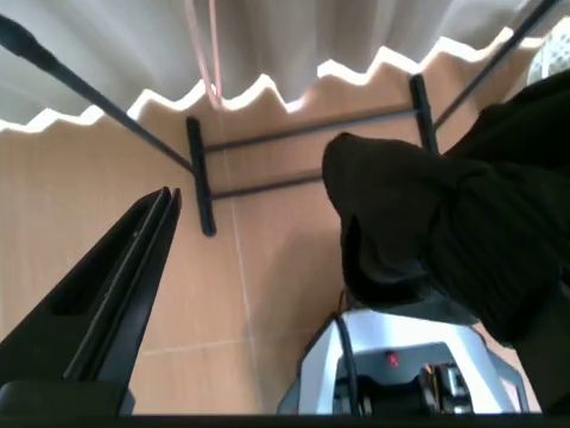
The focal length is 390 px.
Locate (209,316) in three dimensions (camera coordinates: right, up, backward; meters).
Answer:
(-0.239, -0.328, -1.251)

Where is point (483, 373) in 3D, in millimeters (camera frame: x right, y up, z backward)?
(484, -388, -933)

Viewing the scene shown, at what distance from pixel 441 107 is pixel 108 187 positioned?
115.3 cm

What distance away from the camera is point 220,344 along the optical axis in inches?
48.61

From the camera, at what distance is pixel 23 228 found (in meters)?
1.347

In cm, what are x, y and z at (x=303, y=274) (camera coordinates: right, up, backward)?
(6.0, -19.0, -124.5)

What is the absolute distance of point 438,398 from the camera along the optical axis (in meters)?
0.998

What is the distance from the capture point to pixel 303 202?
1.278m

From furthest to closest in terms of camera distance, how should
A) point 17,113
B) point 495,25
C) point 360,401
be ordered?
point 17,113 → point 495,25 → point 360,401

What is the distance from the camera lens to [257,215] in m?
1.286

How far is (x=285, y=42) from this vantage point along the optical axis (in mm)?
917

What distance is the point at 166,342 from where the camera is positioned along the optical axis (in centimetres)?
124.9

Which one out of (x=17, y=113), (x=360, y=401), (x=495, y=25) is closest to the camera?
(x=360, y=401)

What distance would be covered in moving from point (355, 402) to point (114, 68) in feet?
3.714

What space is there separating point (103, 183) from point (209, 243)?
16.89 inches

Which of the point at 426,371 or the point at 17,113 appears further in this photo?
the point at 17,113

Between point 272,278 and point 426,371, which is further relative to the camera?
point 272,278

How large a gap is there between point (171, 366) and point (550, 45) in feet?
4.642

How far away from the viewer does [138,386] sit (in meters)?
1.233

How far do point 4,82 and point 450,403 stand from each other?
58.01 inches

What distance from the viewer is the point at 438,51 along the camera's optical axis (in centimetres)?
131.1

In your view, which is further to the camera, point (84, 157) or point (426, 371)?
point (84, 157)

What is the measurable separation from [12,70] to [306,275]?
1000 millimetres
